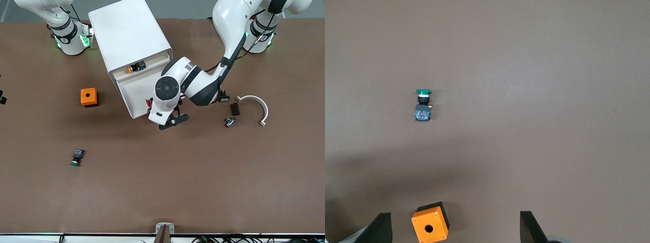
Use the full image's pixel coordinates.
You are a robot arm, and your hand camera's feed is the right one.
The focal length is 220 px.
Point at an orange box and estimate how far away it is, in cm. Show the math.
Location: (430, 224)
Endpoints: (425, 209), (436, 241)
Apparent size = sqrt((436 - 425)^2 + (241 - 209)^2) = 34 px
True size: about 8.7 cm
Depth = focal length * true size / apparent size = 220 * 8.7 / 34 = 56.3 cm
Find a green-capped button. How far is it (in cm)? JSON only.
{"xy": [423, 103], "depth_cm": 55.1}
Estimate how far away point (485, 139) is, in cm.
58.0
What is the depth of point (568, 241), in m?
0.603
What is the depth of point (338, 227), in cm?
64.0
